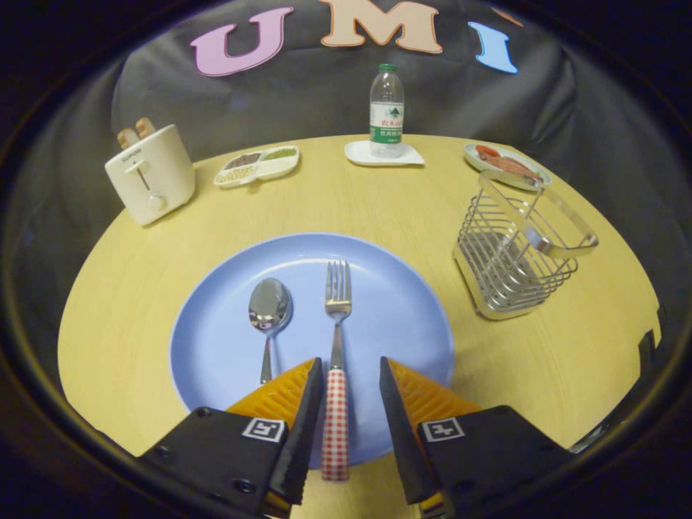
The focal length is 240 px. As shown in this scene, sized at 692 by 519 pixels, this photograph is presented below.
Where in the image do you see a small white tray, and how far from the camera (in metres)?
(360, 152), 0.439 metres

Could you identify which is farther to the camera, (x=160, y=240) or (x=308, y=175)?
(x=308, y=175)

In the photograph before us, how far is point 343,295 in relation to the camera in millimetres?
191

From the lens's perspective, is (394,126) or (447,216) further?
(394,126)

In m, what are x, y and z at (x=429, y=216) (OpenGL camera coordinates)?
(0.105, 0.064, -0.284)

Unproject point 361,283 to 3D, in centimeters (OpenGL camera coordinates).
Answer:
(1.3, -2.4, -20.0)

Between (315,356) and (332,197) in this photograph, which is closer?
(315,356)

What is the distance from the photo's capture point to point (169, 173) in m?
0.283

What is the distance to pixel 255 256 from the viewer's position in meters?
0.208

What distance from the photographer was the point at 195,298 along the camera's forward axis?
0.567 ft

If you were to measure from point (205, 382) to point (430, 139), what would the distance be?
0.706 m

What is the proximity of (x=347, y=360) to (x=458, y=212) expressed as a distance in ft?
0.843

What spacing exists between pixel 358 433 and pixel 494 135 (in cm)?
90.3

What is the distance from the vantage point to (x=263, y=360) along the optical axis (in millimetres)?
151

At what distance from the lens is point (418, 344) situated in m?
0.152

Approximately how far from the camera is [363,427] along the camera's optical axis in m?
0.115

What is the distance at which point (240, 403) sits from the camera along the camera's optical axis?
3.14 inches

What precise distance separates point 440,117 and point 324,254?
0.665 meters
